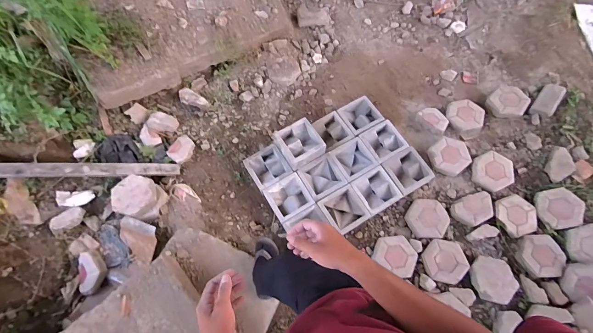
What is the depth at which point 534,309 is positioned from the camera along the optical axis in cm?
140.2

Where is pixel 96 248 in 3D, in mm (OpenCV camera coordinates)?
(-1005, 411, 1494)

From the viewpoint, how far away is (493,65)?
1.882 metres

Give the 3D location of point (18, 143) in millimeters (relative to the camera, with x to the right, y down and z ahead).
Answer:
(-1323, -110, 1418)

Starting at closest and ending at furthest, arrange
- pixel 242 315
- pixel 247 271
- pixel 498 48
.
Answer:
pixel 242 315
pixel 247 271
pixel 498 48

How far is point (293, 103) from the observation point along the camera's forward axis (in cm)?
185.8

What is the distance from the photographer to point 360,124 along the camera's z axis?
67.20 inches

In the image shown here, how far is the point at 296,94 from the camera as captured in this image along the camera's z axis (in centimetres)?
186.7

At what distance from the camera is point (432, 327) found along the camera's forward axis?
0.454 metres

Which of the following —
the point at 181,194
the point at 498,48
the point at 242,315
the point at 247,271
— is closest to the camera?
the point at 242,315

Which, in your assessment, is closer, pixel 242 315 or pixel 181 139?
pixel 242 315

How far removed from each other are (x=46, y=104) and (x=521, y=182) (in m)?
2.449

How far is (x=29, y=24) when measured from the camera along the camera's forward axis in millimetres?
1321

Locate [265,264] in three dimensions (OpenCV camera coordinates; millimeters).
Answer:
(-143, 447, 1354)

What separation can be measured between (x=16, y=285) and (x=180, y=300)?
830 mm

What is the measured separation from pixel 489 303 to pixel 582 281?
44.1 centimetres

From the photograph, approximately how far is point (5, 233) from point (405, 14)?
2.651 metres

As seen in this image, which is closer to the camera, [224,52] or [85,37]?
[85,37]

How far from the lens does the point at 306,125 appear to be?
158.9 centimetres

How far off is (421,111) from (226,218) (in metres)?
1.276

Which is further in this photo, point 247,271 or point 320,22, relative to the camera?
point 320,22

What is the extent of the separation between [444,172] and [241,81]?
1.302 m

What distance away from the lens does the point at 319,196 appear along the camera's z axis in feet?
5.068
